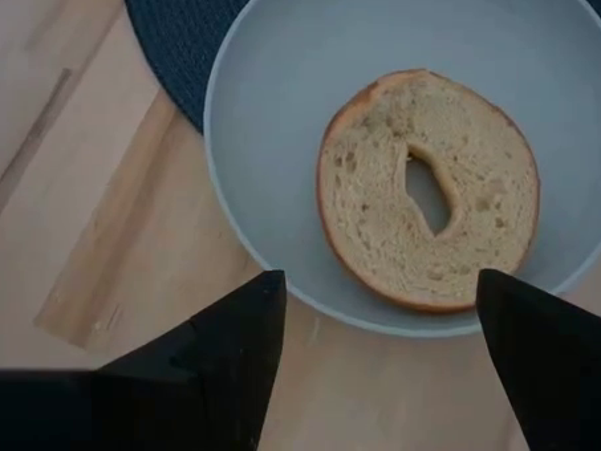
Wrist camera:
### Is the plate located at <503, 31> within a radius of 200 mm around the gripper fingertips? Reply YES or NO.
YES

